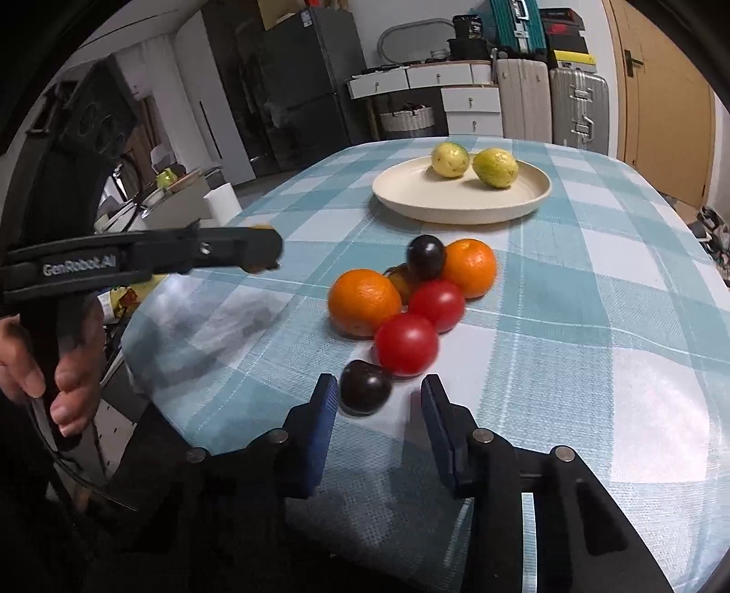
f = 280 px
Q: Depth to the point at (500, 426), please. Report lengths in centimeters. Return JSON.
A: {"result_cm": 11.4}
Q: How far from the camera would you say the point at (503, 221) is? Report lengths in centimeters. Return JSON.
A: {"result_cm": 23.4}
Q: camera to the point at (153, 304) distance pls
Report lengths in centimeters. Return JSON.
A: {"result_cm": 28.6}
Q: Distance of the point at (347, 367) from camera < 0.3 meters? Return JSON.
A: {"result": true}
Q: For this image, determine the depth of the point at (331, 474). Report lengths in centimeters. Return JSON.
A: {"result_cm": 11.4}
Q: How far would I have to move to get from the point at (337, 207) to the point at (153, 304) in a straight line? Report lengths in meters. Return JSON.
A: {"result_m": 0.281}
